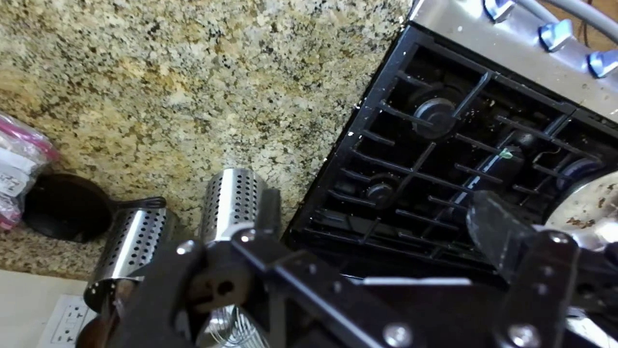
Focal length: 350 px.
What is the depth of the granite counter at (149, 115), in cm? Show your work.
True size ≈ 54.3 cm
Opposite edges: (12, 115), (349, 115)
Size in pixels = 349 - 12 = 337 px
Depth = focal length * true size / size in pixels = 350 * 54.3 / 337 = 56.4 cm
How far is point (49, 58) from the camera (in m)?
0.515
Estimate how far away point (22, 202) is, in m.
0.569
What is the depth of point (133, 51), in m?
0.524
